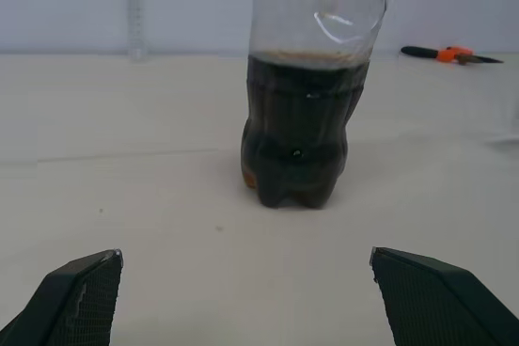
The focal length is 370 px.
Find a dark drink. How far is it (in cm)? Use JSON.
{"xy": [296, 140], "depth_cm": 20.1}
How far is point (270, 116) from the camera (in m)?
0.198
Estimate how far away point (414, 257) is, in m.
0.089
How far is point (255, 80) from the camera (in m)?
0.195
